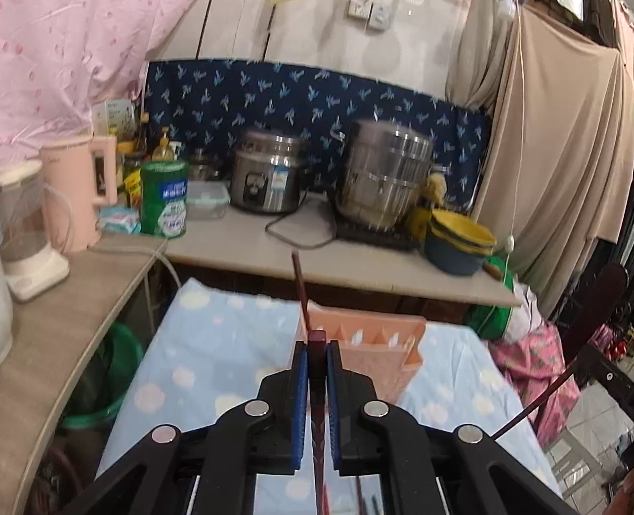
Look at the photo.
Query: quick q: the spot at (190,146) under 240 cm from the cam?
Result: Yes
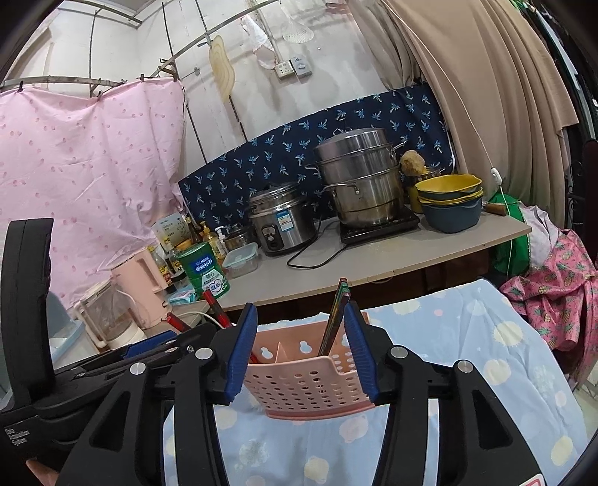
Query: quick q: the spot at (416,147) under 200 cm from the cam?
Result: Yes
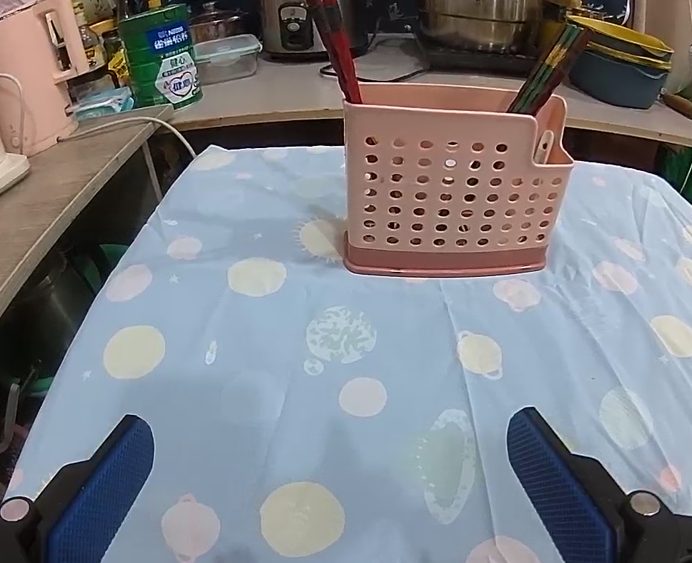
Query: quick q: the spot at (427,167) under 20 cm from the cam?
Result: No
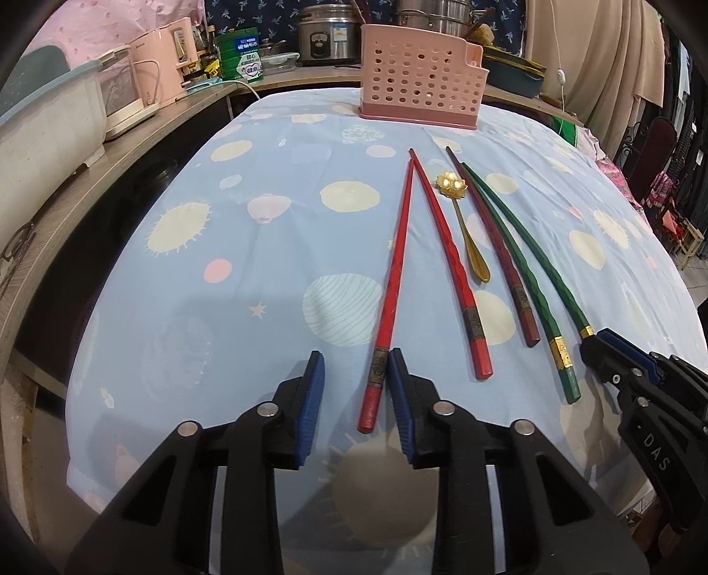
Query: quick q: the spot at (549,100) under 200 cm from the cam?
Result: Yes
